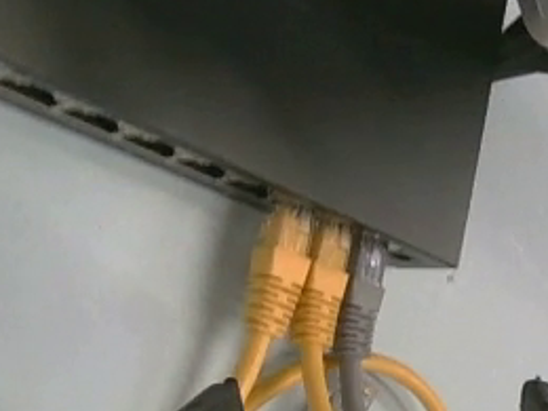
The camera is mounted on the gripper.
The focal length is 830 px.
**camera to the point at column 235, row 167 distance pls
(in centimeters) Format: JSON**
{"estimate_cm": 20.0}

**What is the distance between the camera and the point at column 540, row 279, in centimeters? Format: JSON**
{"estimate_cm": 32.1}

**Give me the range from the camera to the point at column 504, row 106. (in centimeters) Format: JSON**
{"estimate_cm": 30.9}

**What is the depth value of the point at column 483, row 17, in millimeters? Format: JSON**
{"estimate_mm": 259}

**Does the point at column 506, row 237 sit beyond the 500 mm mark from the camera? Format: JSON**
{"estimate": false}

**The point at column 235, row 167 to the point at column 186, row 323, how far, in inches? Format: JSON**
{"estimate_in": 1.8}

